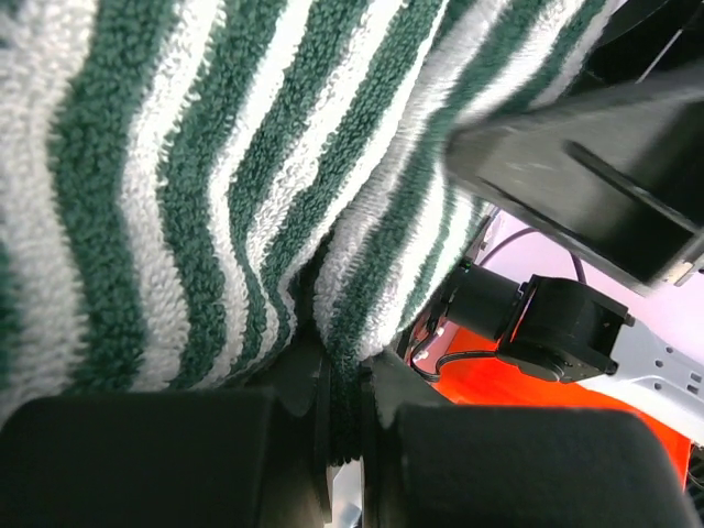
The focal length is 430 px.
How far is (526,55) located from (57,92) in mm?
108

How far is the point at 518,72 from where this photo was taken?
115 mm

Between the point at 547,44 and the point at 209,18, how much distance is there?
9.1cm

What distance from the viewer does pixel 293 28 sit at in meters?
0.072

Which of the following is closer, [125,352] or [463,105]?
[125,352]

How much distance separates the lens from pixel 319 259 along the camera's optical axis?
0.106 metres

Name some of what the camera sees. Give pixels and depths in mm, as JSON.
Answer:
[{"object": "striped towel", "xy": [221, 165], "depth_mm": 73}]

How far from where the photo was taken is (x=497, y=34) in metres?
0.108

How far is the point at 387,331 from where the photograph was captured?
10.5 centimetres

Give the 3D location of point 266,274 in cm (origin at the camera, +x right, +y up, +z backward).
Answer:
(-1.9, -0.1, -9.2)

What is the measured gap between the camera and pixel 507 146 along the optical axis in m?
0.121

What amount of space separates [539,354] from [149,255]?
1.175 ft

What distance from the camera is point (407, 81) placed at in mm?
93

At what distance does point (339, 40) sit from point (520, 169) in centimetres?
7.0

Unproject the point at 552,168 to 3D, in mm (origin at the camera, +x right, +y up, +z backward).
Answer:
(58, 29, -124)

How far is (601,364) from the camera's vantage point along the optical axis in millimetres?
341

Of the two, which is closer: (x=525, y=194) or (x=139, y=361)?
(x=139, y=361)

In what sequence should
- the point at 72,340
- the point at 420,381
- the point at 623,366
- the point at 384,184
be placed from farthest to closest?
1. the point at 623,366
2. the point at 384,184
3. the point at 420,381
4. the point at 72,340
